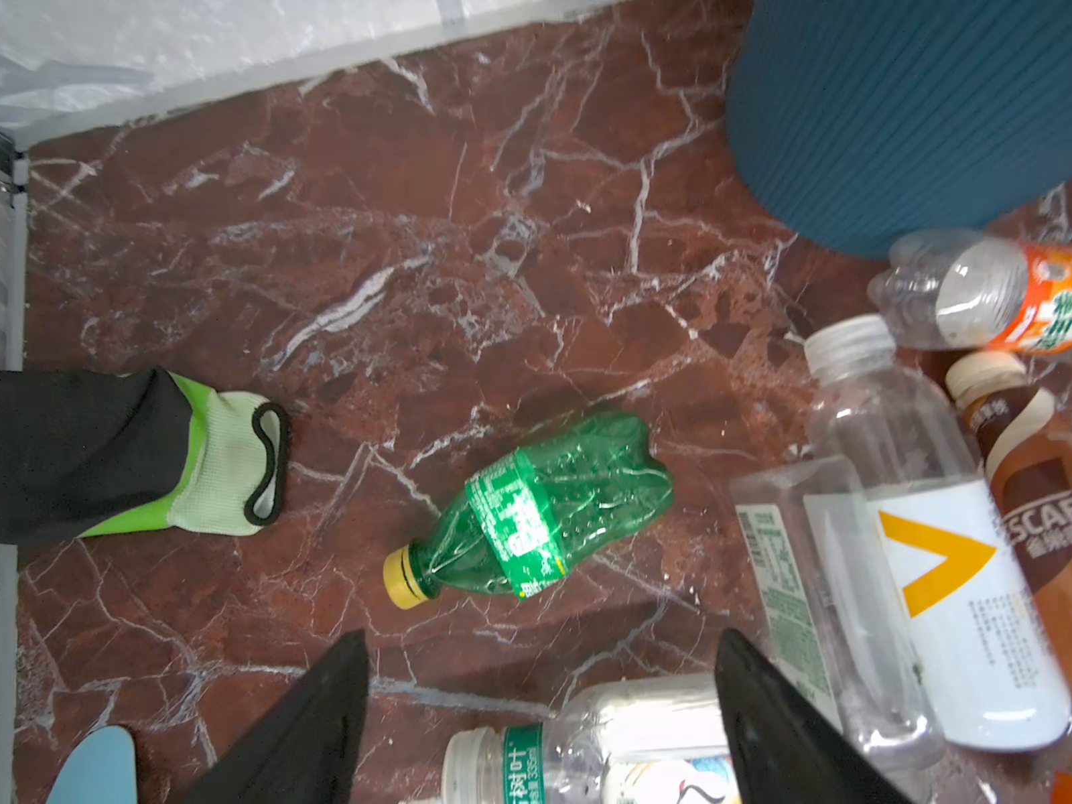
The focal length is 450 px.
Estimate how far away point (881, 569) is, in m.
0.199
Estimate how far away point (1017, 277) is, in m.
0.233
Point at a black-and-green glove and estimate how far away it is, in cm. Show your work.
Position in the image: (90, 453)
Edge pixels: (94, 373), (96, 534)
Size in pixels = √((96 - 94)² + (534 - 373)²) = 161 px
True size ≈ 9.4 cm
Distance = focal length × true size / size in pixels = 450 × 9.4 / 161 = 26.3 cm
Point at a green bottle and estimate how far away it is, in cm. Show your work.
Position in the image: (567, 495)
Edge pixels: (394, 602), (648, 447)
Size in pixels = √((648 - 394)² + (602 - 447)²) = 298 px
True size ≈ 15.5 cm
Distance = focal length × true size / size in pixels = 450 × 15.5 / 298 = 23.4 cm
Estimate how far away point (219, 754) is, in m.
0.250
